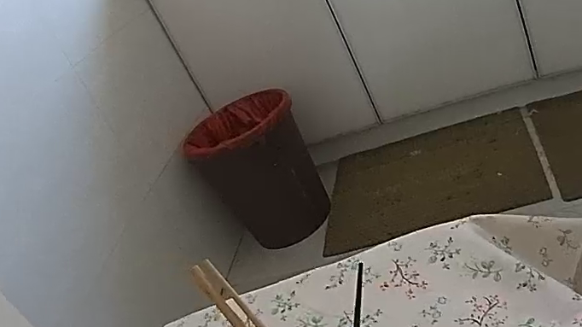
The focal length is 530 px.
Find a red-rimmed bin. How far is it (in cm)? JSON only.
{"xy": [248, 149], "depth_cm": 103.6}
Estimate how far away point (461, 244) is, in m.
0.590
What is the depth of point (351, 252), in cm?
110.8
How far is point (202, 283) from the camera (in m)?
0.411
